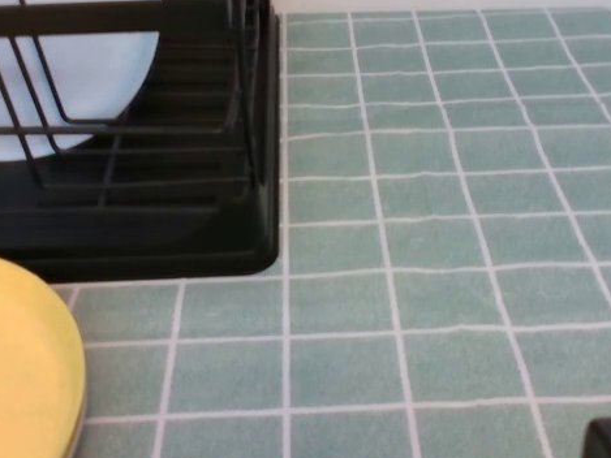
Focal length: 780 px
How far into the scene is point (72, 427), counting from the camera? I need it in inches. No need to be exact. Just the number. Answer: 12
Need depth of point (170, 323) from the camera. I need it in inches. No need to be exact. Just the number. Answer: 14
Guess how far point (502, 301) is from the lens. I need it in inches. No need to be exact. Just the number. Answer: 14
Tell me the distance between point (594, 254) and point (203, 404). I need it in inches. No need to be exact. Just the number. Answer: 8
